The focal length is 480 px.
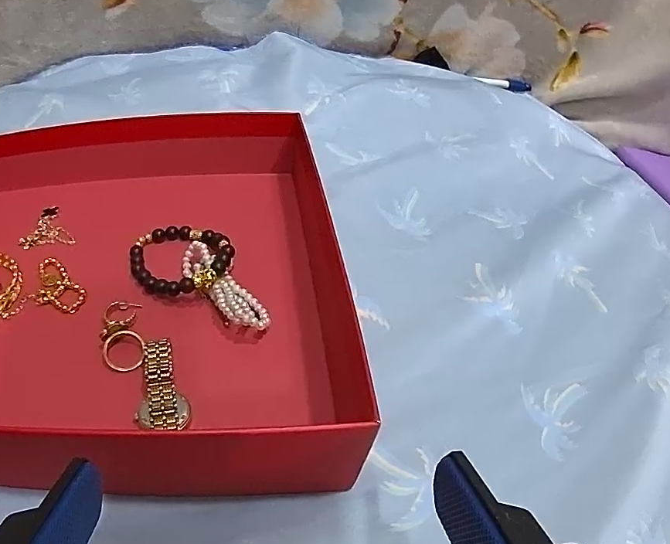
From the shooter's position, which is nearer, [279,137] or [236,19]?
[279,137]

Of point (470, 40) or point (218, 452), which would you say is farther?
point (470, 40)

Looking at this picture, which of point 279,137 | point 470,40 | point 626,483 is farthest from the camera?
point 470,40

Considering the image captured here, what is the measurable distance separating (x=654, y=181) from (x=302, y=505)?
0.553 metres

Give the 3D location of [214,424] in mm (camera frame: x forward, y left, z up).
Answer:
(184, 49, -62)

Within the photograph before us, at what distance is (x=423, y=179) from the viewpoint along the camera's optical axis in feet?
1.161

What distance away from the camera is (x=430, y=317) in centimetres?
24.9

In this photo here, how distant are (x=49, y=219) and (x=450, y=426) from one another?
270 mm

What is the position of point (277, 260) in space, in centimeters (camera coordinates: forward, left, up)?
(26.6, 3.2, 0.6)

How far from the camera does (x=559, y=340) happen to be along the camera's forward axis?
25.3 cm

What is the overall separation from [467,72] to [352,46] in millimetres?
141

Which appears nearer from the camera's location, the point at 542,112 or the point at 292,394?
the point at 292,394

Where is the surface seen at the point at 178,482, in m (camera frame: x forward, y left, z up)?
(0.148, 0.053, -0.072)

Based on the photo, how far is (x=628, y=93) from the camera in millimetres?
487

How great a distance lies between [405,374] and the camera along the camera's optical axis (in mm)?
218

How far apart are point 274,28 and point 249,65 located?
77mm

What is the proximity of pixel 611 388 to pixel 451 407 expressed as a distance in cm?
10.4

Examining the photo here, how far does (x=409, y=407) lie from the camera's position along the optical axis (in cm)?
20.5

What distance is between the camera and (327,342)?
0.216 m

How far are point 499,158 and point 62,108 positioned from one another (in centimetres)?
39.6

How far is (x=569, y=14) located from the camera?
0.457 meters

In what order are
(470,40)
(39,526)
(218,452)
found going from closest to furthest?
(39,526), (218,452), (470,40)

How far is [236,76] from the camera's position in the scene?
0.422m
